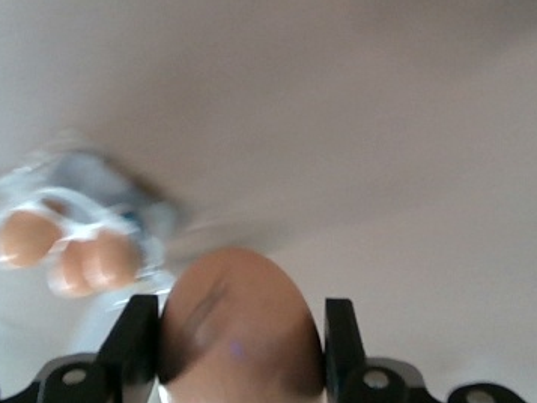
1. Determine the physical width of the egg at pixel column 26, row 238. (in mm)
Around 35 millimeters, I'd say.
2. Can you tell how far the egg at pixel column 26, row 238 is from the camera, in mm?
That's 384 millimeters.
